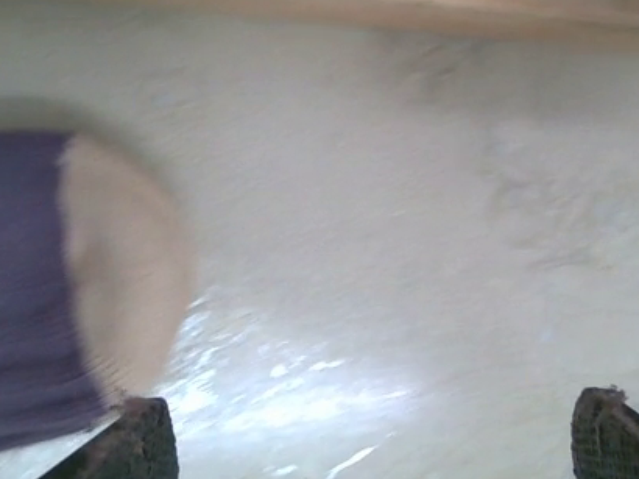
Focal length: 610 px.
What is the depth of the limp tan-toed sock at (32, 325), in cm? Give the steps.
Real span ≈ 8.9 cm
Edges: (32, 131), (32, 443)
Span in pixels = 443 - 131 = 312 px
Depth = focal length × real span / span in pixels = 610 × 8.9 / 312 = 17.4 cm
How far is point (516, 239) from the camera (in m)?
0.251
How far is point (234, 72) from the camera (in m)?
0.191
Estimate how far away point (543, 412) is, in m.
0.271
